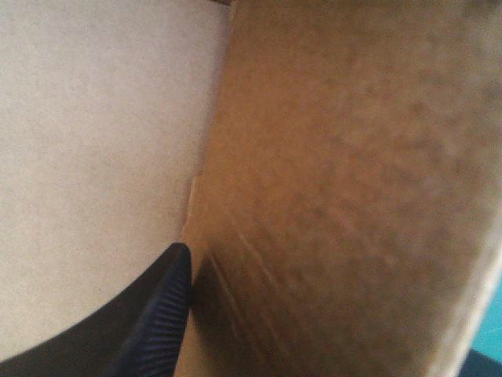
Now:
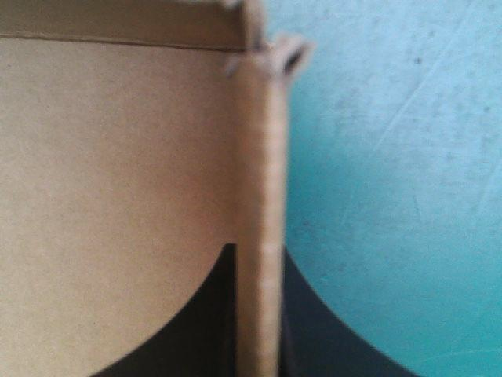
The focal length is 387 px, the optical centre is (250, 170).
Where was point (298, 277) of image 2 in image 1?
on the gripper
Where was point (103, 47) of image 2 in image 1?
out of view
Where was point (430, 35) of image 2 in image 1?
out of view
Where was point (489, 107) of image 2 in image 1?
out of view
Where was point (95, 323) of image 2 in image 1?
hidden
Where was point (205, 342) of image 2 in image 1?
on the gripper
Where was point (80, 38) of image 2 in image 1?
out of view
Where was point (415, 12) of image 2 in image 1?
out of view
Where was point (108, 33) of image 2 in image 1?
out of view
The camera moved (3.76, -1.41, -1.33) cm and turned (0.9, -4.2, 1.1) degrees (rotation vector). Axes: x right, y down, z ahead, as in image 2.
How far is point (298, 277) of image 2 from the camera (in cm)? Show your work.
Match in image 1: it moves with the camera, so can't triangulate
Depth by eye: about 9.7 cm
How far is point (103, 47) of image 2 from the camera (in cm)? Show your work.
Match in image 1: out of view, so can't triangulate
Depth by eye: about 14.0 cm
